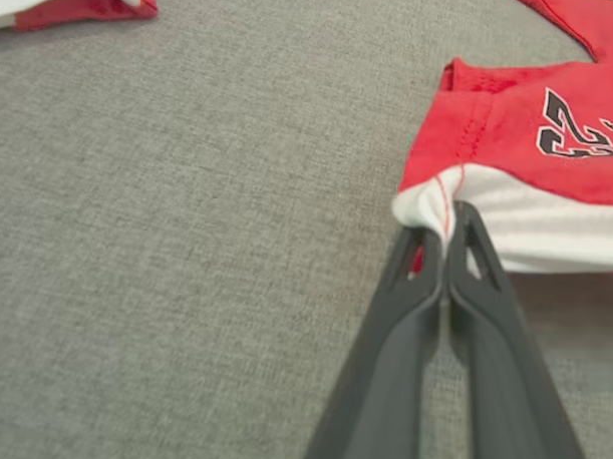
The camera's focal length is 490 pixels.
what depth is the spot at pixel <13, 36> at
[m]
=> 0.199 m.
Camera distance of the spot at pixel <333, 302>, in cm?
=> 14.5 cm.
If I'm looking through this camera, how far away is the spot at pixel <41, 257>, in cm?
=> 15.0 cm.
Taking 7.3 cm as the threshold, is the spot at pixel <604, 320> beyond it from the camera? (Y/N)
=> Y.
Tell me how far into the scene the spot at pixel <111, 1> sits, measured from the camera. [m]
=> 0.204 m.
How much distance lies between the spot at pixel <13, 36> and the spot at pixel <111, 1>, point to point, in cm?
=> 3.6 cm.
